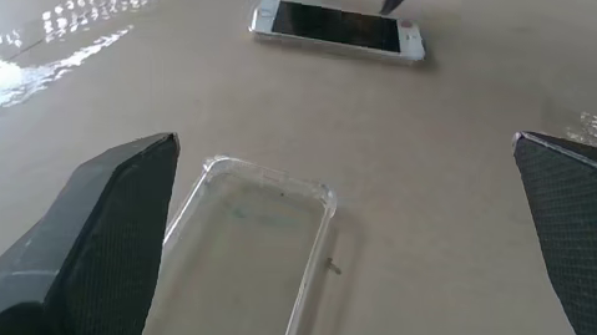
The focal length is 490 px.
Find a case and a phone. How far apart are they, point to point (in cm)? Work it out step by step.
Case: at (233, 282), depth ~ 18.5 cm
Phone: at (337, 29), depth ~ 33.7 cm
Gap in the image plane ~ 13.4 cm
Depth gap = 33.7 - 18.5 = 15.2 cm
Straight-line distance = sqrt(gap in the image plane**2 + depth gap**2) = sqrt(13.4**2 + 15.2**2) = 20.3 cm
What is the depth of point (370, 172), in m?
0.237
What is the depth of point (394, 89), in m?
0.296
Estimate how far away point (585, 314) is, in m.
0.077
